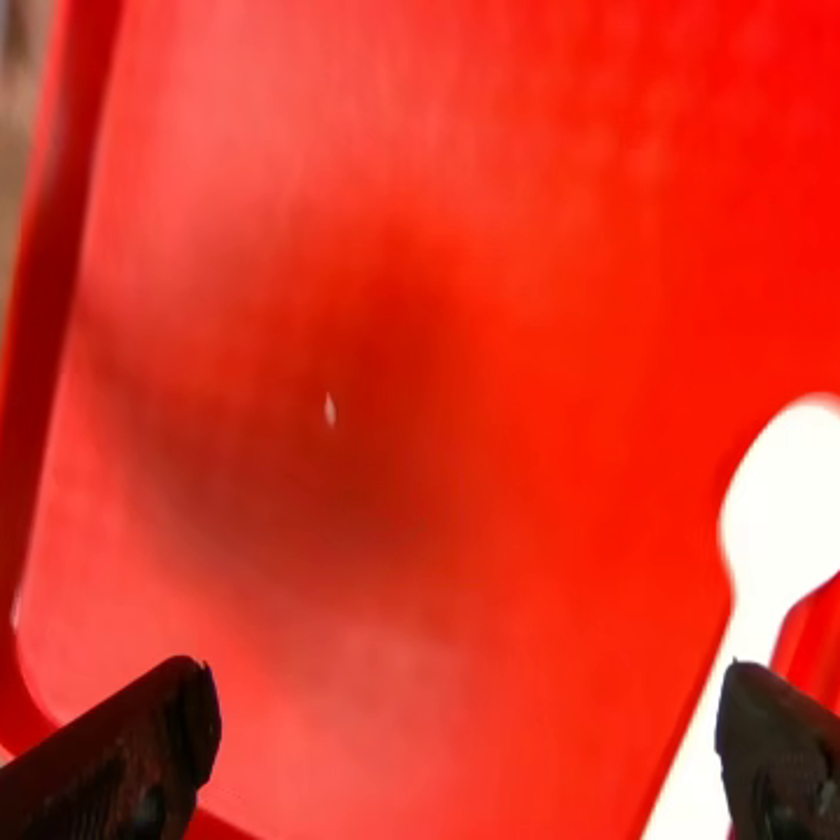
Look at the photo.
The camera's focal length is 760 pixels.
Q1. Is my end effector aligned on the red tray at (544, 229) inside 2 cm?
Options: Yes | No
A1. No

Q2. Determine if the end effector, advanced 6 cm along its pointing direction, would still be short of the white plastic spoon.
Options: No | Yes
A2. Yes

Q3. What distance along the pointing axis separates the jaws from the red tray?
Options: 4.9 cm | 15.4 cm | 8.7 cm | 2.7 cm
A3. 15.4 cm

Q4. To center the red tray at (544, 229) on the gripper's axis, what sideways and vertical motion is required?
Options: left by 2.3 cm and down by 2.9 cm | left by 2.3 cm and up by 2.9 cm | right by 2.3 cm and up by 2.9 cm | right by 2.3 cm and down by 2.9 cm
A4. right by 2.3 cm and up by 2.9 cm

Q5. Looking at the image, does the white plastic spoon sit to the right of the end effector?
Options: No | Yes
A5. Yes

